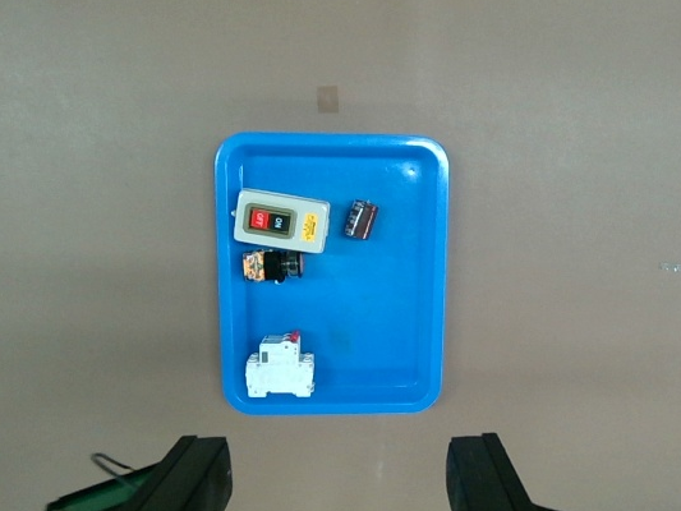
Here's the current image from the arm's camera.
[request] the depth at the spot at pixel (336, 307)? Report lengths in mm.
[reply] 613
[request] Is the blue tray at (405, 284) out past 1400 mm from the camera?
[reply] nope
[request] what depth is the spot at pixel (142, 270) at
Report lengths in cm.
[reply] 60.8
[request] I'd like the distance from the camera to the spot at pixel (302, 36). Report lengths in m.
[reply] 0.573
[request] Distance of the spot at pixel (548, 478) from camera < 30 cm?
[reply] nope
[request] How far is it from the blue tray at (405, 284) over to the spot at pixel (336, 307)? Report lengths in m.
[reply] 0.090
